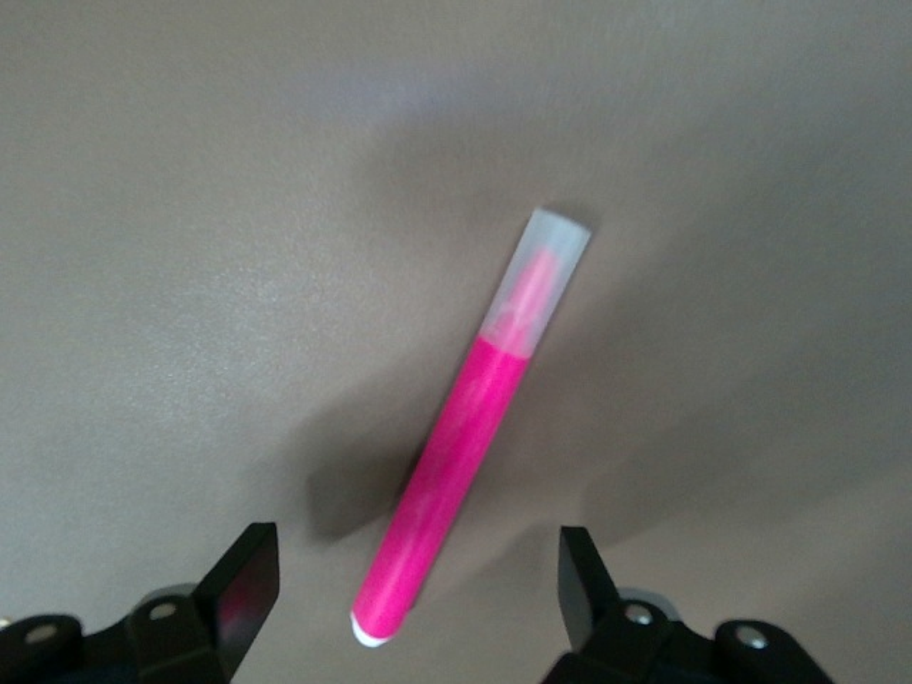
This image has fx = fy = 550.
Operator: Does the magenta pen sit on the left-hand side of the gripper in this picture? Return a boolean.
Robot: False
Operator: Tool frame: the magenta pen's up/down offset from the tool axis (millimetres)?
Robot: Up: 33 millimeters
